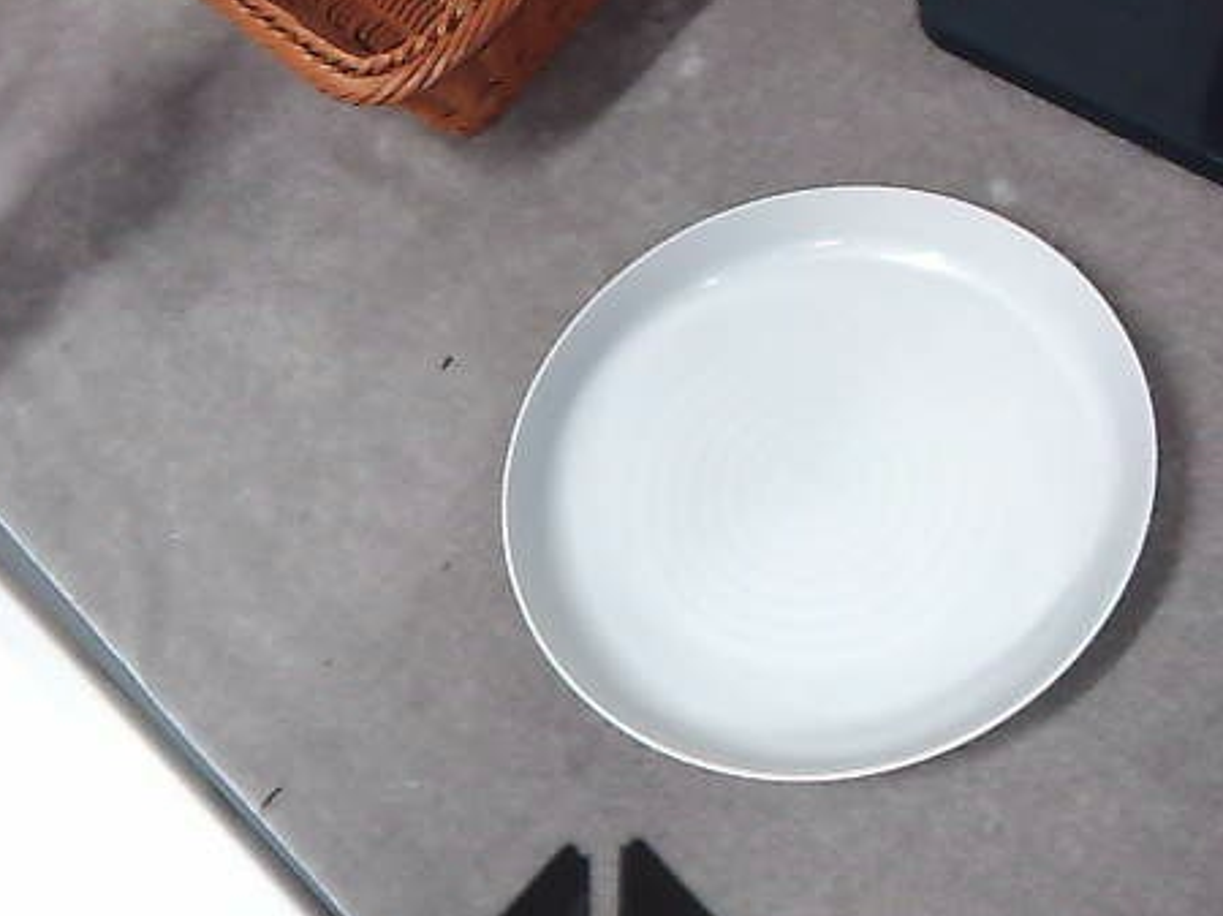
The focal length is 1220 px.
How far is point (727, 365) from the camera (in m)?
0.388
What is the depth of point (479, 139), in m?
0.457
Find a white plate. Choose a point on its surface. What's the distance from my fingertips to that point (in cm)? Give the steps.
Where the fingertips would meet: pixel (607, 883), depth ≈ 12.3 cm
White plate: pixel (832, 463), depth ≈ 36.6 cm
Ahead = object depth - fingertip depth = 36.6 - 12.3 = 24.3 cm
Right of the fingertips ≈ 6.9 cm
Down from the fingertips ≈ -6.7 cm
Straight-line distance = sqrt(ahead^2 + right^2 + down^2) = sqrt(24.3^2 + 6.9^2 + (-6.7)^2) = 26.1 cm
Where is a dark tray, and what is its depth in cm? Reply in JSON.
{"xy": [1140, 36], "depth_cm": 38.0}
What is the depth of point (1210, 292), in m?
0.350
